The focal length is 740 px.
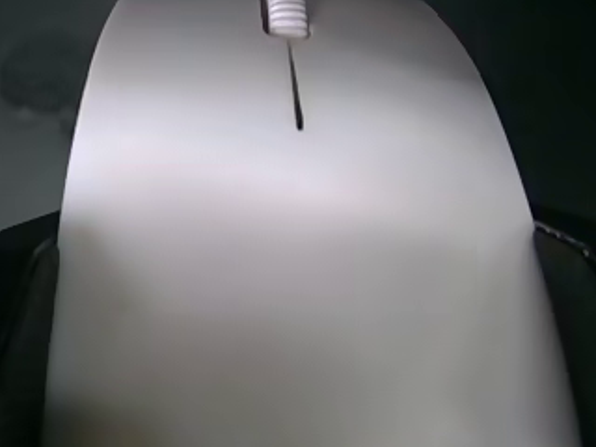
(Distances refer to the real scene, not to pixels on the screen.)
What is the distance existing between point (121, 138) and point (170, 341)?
2.5 cm

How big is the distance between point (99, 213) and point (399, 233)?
0.108ft

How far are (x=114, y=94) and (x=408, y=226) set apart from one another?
0.039 m

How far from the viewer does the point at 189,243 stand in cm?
7.8

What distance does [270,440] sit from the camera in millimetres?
73

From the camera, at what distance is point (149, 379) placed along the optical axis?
0.073 meters

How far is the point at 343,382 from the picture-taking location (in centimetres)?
7.6

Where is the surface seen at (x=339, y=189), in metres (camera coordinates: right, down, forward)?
(0.005, -0.004, 0.084)

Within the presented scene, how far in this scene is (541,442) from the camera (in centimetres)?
7.8

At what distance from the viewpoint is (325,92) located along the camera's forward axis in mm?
91

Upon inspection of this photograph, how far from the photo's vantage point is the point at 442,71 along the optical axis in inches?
3.87

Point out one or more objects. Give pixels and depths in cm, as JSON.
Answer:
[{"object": "white mouse", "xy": [295, 274], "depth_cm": 7.8}]

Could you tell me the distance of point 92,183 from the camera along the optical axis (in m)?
0.082

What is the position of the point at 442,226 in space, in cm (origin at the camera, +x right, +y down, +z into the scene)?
(1.6, 0.0, 8.3)

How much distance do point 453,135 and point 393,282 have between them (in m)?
0.022
